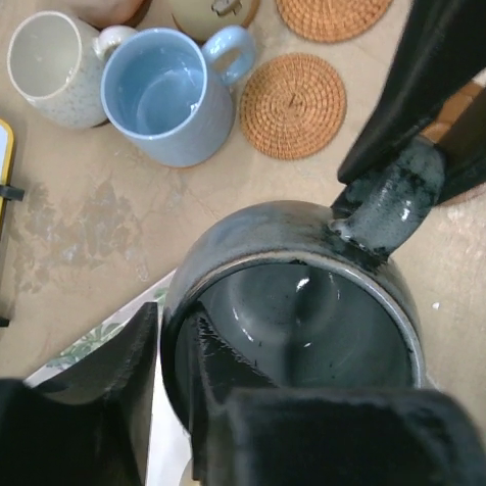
**From the middle of the image, which direction, left or right, should a sideways sweep go so that it reaches the border having never met the pale yellow ceramic mug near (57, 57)?**
Right.

**Suppose the pale yellow ceramic mug leans over sideways onto the light blue cup. Which side of the pale yellow ceramic mug should be propped, right or left, camera's view?**
Right.

